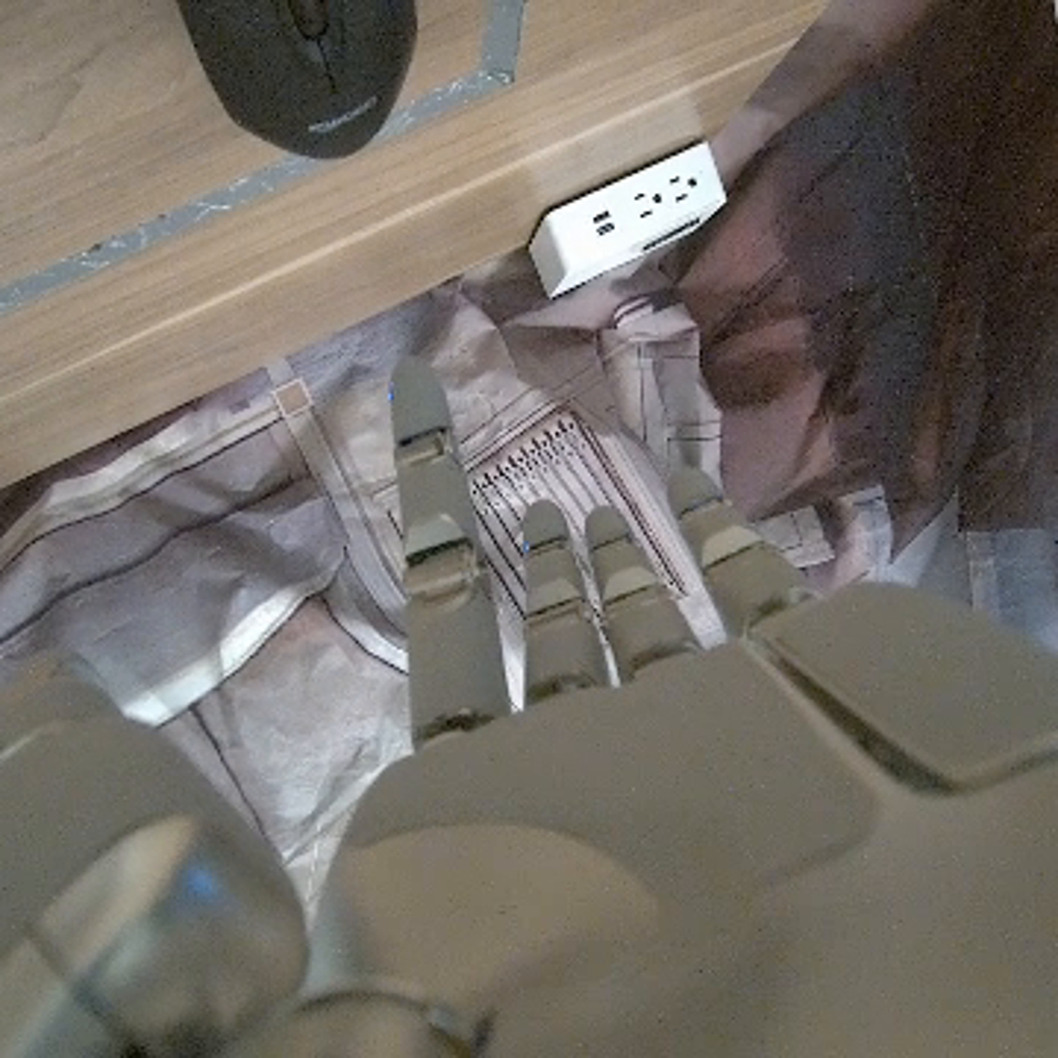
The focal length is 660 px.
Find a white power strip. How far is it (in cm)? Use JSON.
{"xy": [612, 224], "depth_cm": 48.7}
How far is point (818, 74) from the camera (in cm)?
53.4
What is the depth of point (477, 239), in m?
0.476
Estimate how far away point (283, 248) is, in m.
0.338
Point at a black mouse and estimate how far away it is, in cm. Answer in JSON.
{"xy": [304, 60], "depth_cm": 16.9}
